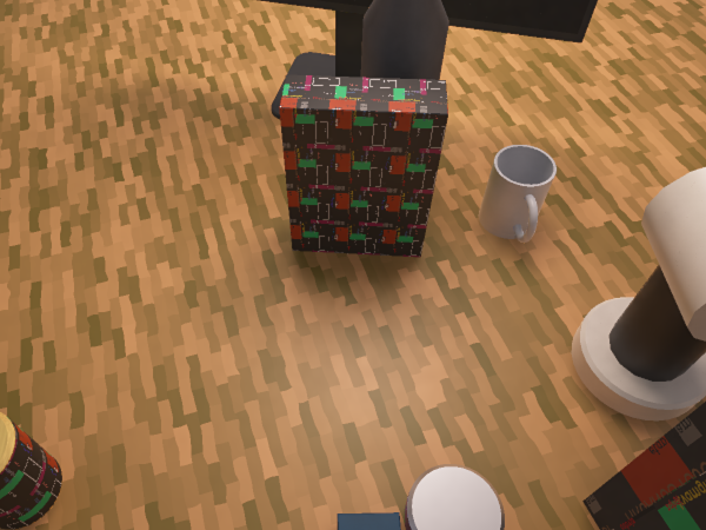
In camera coordinates, the point at [333, 262] has a depth of 71.1cm.
The point at [572, 450] has a depth from the camera of 57.5cm.
The distance from the camera to the point at [621, 311] comes out to 63.6cm.
A straight line from the point at [572, 450] to the point at [621, 311] would be 16.2cm long.
Seen from the camera, the point at [354, 179] lies further off than the point at [467, 496] by about 11.0cm.
